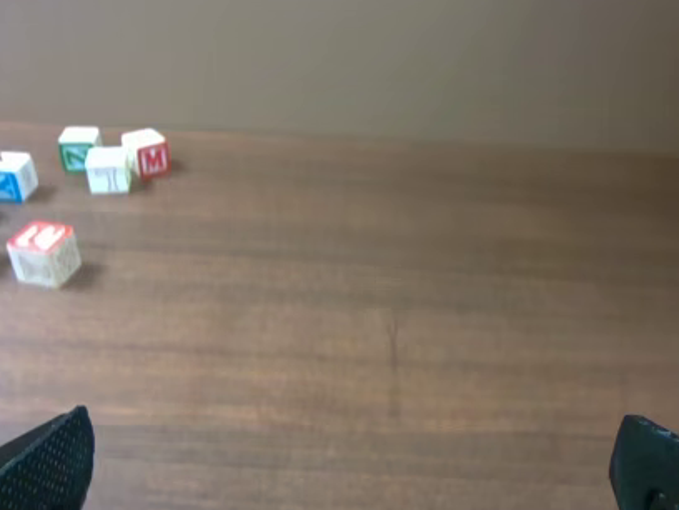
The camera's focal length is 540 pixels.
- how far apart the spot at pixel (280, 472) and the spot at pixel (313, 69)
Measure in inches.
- About 16 inches
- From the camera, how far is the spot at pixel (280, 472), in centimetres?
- About 26 centimetres
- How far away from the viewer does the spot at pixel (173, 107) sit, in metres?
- About 0.58 metres
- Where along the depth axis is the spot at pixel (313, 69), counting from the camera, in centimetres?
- About 56 centimetres
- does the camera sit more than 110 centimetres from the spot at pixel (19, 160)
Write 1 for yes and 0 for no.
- 0
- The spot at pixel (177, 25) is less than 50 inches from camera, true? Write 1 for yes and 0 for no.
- 1
